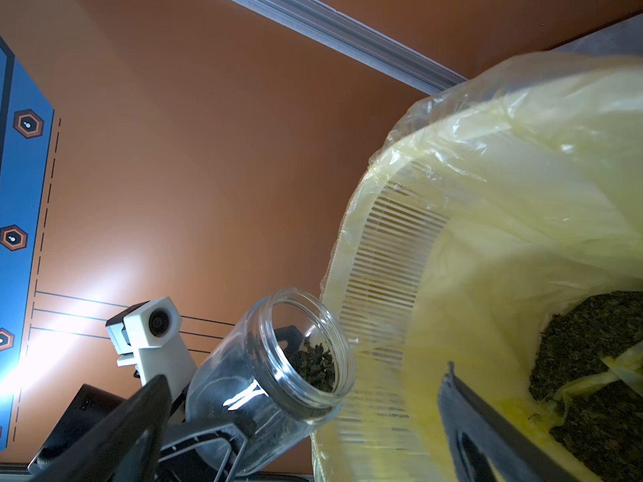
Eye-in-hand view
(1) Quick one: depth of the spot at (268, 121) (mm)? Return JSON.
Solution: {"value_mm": 557}
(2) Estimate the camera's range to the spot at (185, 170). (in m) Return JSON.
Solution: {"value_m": 0.530}
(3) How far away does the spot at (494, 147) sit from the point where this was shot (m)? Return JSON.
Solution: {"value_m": 0.170}
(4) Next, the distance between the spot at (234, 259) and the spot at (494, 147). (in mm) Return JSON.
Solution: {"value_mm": 527}
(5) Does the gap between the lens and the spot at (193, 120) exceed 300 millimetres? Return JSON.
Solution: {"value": true}
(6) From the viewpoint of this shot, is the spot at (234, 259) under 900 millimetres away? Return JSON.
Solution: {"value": true}
